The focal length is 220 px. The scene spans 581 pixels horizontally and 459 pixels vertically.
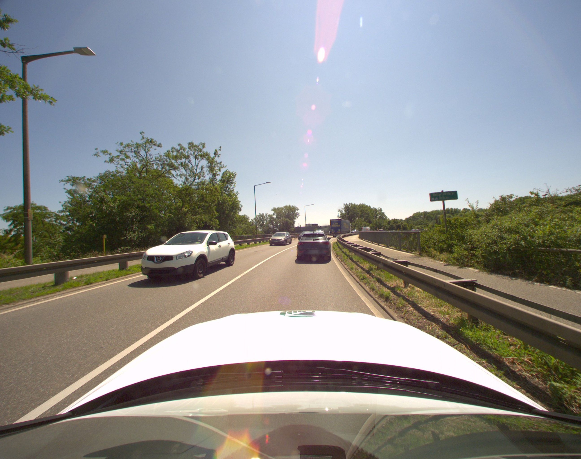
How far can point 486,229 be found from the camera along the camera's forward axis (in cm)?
616

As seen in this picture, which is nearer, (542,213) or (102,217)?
(542,213)

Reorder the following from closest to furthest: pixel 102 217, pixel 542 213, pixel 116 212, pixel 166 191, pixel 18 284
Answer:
pixel 542 213, pixel 18 284, pixel 116 212, pixel 102 217, pixel 166 191

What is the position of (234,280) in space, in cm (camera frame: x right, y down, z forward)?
(-184, 157, 665)

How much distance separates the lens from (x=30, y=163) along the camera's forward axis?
8.55m

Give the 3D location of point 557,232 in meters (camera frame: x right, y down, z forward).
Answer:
(5.63, 0.08, 4.65)

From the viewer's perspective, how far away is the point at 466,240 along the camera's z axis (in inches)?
274

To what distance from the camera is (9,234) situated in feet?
82.1

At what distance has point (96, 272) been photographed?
318 inches

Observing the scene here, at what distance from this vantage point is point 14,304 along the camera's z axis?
4.62 metres

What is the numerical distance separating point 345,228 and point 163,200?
137 ft

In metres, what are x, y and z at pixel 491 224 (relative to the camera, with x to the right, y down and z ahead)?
(5.85, -0.12, 6.46)

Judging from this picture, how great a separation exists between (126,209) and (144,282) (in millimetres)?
9062

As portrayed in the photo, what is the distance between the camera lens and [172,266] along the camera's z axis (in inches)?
278

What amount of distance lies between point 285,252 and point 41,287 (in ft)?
36.9

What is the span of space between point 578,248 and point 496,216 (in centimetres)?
232

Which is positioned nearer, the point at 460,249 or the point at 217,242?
the point at 460,249

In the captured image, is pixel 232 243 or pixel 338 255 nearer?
pixel 232 243

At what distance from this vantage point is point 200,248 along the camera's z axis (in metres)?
7.35

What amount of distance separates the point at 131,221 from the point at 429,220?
54.3ft

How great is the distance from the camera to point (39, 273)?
547 cm

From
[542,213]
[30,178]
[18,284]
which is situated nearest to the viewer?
[542,213]

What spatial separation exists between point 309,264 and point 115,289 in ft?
21.8
